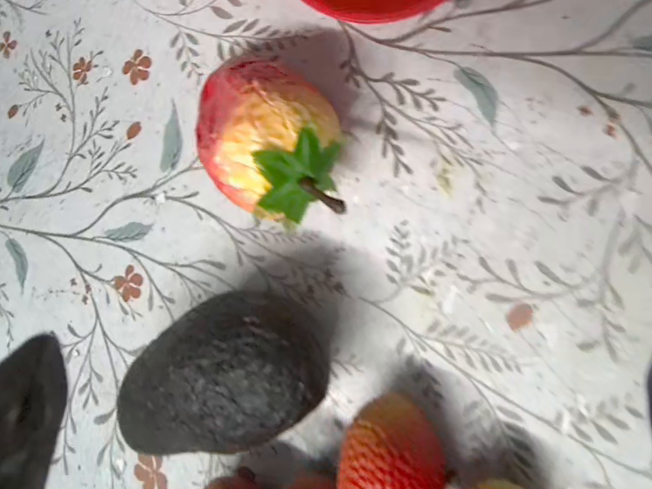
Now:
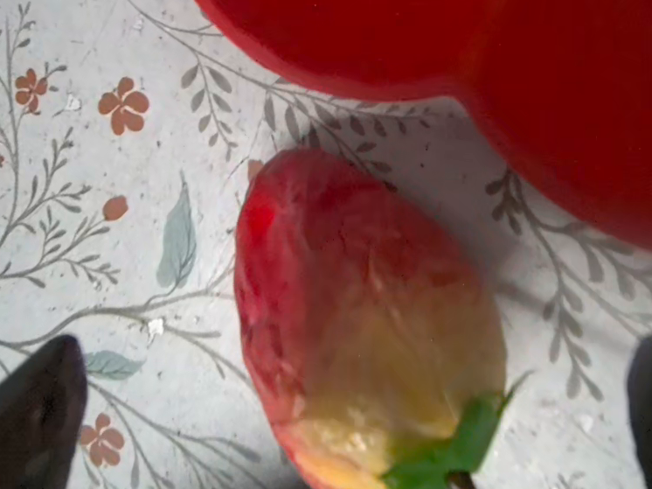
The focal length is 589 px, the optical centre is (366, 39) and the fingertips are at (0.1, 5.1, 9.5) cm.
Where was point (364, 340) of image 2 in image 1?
[245, 106]
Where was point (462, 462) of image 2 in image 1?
[305, 168]
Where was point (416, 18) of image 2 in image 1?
out of view
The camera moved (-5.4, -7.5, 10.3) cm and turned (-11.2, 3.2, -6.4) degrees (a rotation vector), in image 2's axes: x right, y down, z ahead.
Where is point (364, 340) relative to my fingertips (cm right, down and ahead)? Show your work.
In image 1: (245, 106)
Lens distortion: small
Without the rotation = (245, 106) rotated by (11.2, -3.2, 6.4) degrees = (210, -25)
Disparity in y = -25 − 340 = -365 px
Pixels from centre = -25 − 39 = -64 px
Depth = (focal length × move down − pixels from centre × move ahead) / disparity = (589 × (-7.5) − (-64) × 10.3) / (-365) = (-4417.5 − (-659.2)) / (-365) = -3758.3 / (-365) = 10.3 cm
Right of the camera ≈ 0.0 cm
Down from the camera ≈ 4.9 cm
Offset = (right, down, depth) − fingertips = (0.0, 4.9, 10.3) − (0.1, 5.1, 9.5) = (-0.1, -0.2, 0.8) cm
Would the fingertips close on that exact spot? maybe
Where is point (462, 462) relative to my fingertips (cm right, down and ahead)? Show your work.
In image 1: (305, 168)
Lens distortion: small
Without the rotation = (305, 168) rotated by (11.2, -3.2, 6.4) degrees = (266, 42)
Disparity in y = 42 − 462 = -420 px
Pixels from centre = 42 − 39 = 3 px
Depth = (focal length × move down − pixels from centre × move ahead) / disparity = (589 × (-7.5) − 3 × 10.3) / (-420) = (-4417.5 − 30.9) / (-420) = -4448.4 / (-420) = 10.6 cm
Right of the camera ≈ 1.7 cm
Down from the camera ≈ 7.1 cm
Offset = (right, down, depth) − fingertips = (1.7, 7.1, 10.6) − (0.1, 5.1, 9.5) = (1.6, 2.0, 1.1) cm
Would the fingertips close on that exact spot? no
